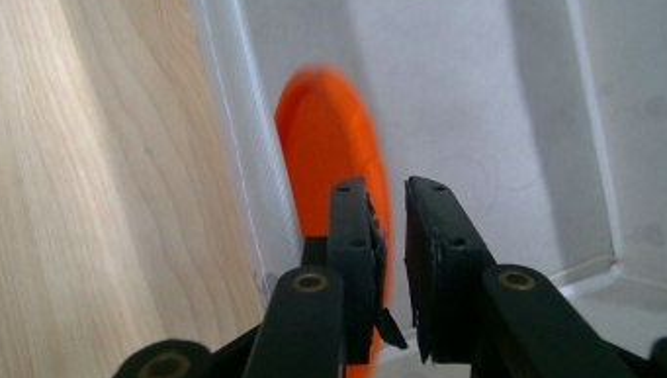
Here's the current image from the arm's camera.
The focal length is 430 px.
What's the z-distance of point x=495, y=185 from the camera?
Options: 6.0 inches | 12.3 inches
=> 12.3 inches
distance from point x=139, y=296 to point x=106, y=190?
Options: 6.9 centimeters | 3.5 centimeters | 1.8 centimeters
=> 6.9 centimeters
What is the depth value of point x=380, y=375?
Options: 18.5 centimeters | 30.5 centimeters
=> 30.5 centimeters
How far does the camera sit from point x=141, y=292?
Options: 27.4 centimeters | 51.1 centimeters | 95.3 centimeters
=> 27.4 centimeters
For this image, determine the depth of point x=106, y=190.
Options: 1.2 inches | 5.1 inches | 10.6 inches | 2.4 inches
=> 10.6 inches
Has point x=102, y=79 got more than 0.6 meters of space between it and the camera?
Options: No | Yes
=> No
